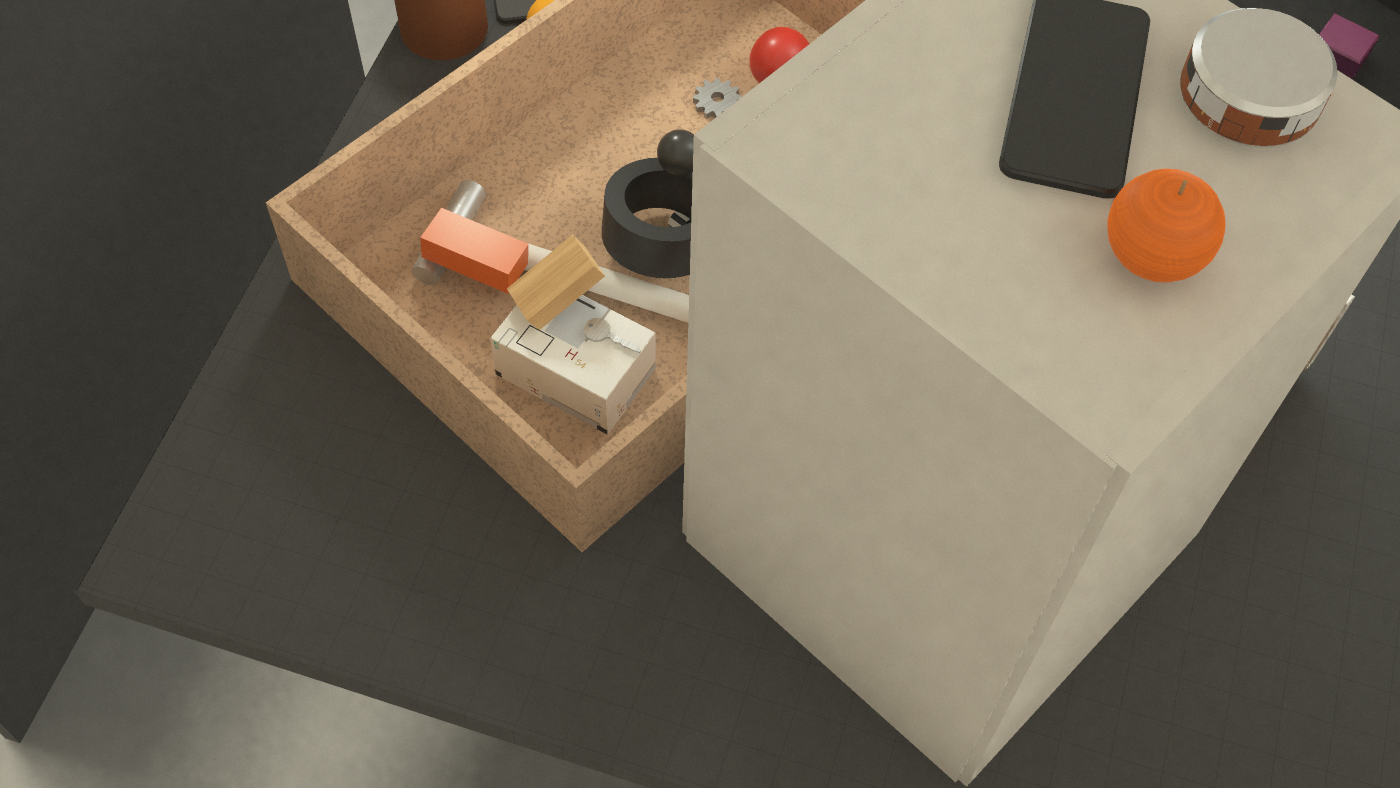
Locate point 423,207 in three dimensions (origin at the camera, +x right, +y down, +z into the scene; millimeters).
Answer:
(-269, -181, 1605)

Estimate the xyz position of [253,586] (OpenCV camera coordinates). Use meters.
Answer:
(-0.379, 0.163, 1.401)

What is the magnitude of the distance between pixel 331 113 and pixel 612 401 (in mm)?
1066

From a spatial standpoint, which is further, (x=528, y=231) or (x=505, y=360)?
(x=528, y=231)

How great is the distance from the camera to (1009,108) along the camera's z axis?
0.992 m

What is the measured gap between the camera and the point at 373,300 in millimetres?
1409

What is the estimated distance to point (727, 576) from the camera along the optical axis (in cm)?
141.3

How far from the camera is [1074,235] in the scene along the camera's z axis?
94.5cm

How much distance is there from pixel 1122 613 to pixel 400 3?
91.3 centimetres

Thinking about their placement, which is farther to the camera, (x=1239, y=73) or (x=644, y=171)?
(x=644, y=171)

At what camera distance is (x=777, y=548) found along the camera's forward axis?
1287 mm

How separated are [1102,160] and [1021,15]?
0.126m

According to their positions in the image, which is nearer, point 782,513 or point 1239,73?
point 1239,73

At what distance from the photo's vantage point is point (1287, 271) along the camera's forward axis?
0.934 meters

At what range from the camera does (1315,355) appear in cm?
149.4

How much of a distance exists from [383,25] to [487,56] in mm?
1072

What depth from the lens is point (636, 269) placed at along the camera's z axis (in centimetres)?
152.5

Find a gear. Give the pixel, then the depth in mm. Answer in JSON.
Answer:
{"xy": [712, 92], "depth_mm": 1678}
